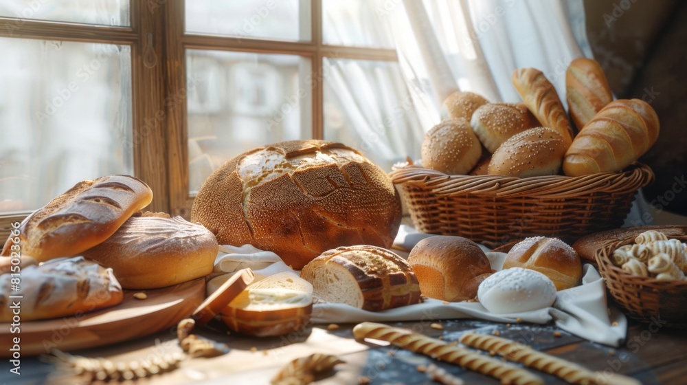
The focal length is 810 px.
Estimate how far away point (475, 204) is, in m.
1.098
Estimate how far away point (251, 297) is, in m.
0.862
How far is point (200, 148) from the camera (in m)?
1.301
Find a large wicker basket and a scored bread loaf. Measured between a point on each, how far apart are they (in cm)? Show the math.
Large wicker basket: pixel (518, 203), depth ≈ 107.8 cm
Scored bread loaf: pixel (300, 201), depth ≈ 102.3 cm
Gap in the image plane ≈ 28.7 cm
Depth gap = 107.8 − 102.3 = 5.5 cm
Total distance = √(gap in the image plane² + depth gap²) = √(28.7² + 5.5²) = 29.2 cm
